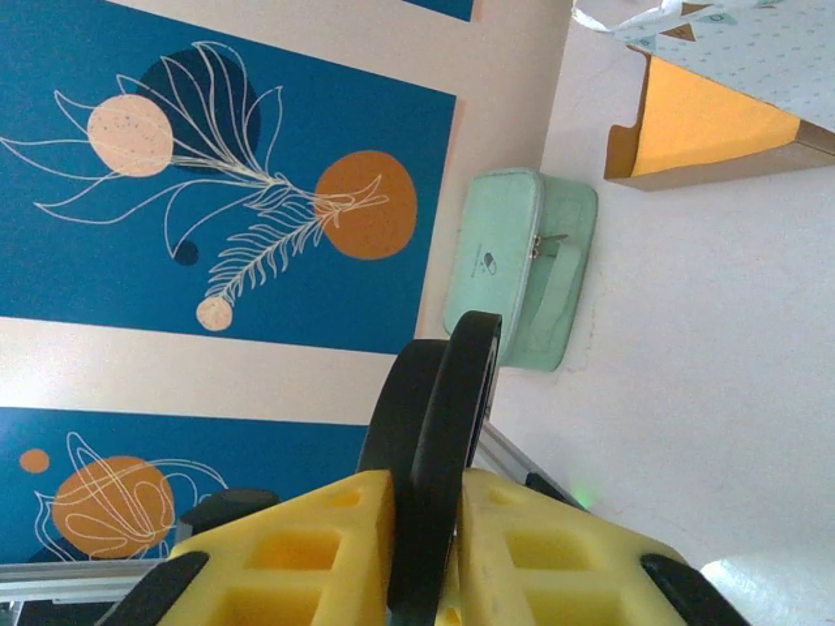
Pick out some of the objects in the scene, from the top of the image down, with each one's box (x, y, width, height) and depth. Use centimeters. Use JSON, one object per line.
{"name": "blue botanical wall art", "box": [0, 0, 455, 353], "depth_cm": 68.2}
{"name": "light blue patterned box", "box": [574, 0, 261, 130], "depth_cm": 24.3}
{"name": "orange cardboard box", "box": [605, 56, 230, 134], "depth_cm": 48.5}
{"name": "mint green zipper case", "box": [445, 170, 153, 202], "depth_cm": 61.4}
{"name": "blue botanical wall art", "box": [0, 408, 365, 157], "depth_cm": 72.3}

